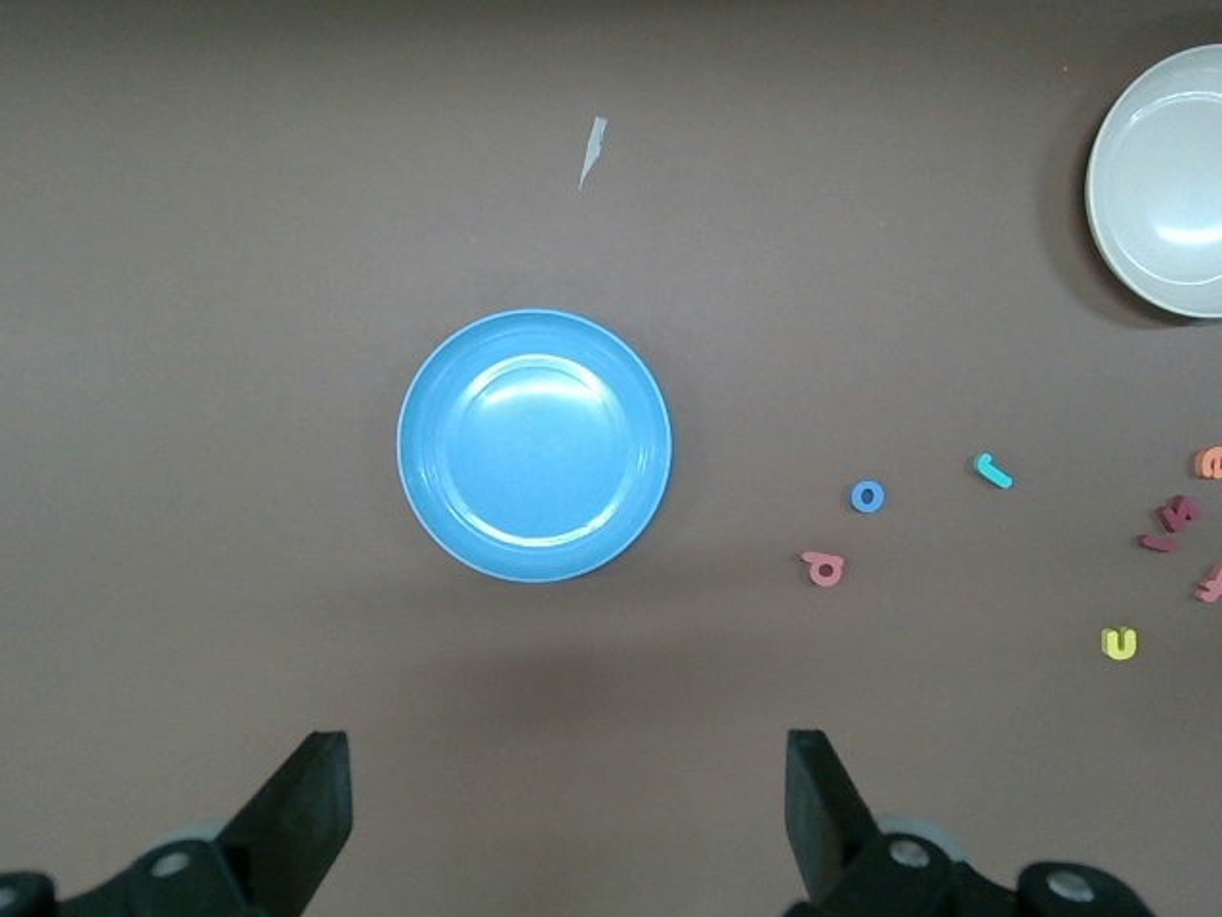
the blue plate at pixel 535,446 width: 197 mm
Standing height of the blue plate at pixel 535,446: 18 mm
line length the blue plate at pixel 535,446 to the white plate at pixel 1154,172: 512 mm
